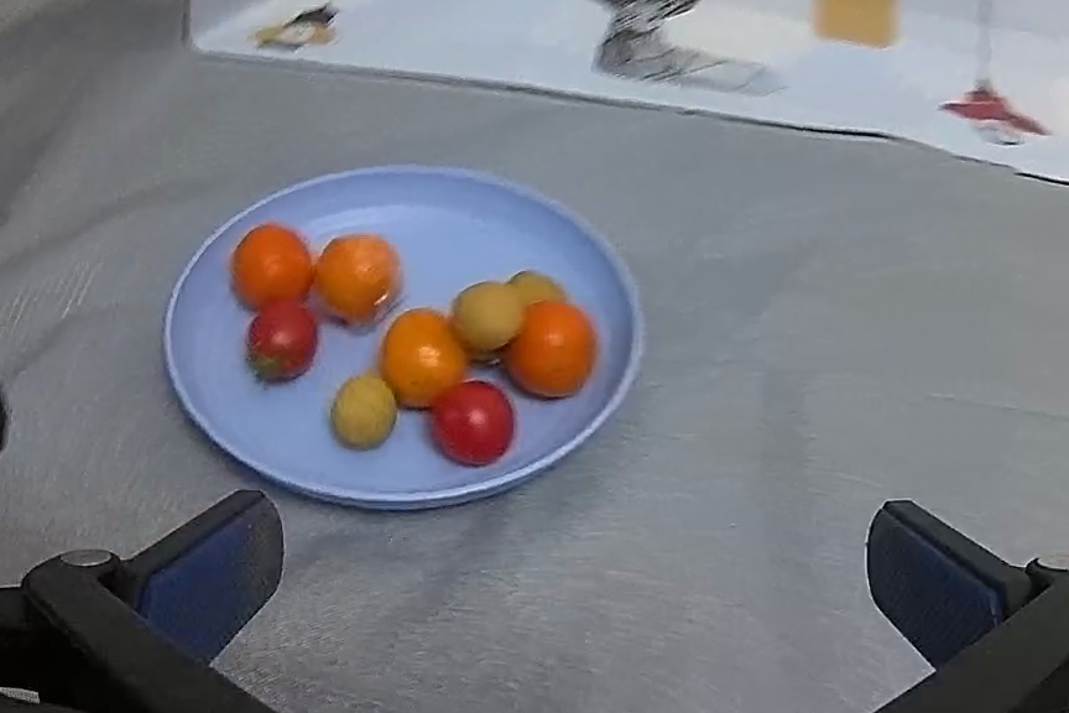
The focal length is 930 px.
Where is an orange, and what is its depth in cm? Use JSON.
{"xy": [554, 349], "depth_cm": 36.0}
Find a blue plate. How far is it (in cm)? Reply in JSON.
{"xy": [458, 227], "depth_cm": 43.9}
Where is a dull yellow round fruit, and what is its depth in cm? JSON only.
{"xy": [361, 411], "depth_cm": 33.7}
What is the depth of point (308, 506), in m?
0.322
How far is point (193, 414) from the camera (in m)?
0.317
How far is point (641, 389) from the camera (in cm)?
38.2
